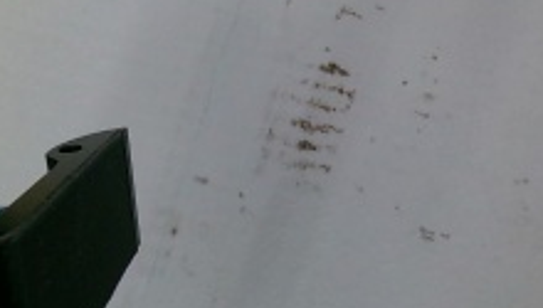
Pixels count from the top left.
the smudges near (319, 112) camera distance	29 centimeters
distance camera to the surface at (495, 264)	28 centimeters
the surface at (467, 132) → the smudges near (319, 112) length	8 centimeters
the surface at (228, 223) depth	30 centimeters
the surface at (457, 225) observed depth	28 centimeters
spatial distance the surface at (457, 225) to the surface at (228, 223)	12 centimeters
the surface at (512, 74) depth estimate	29 centimeters
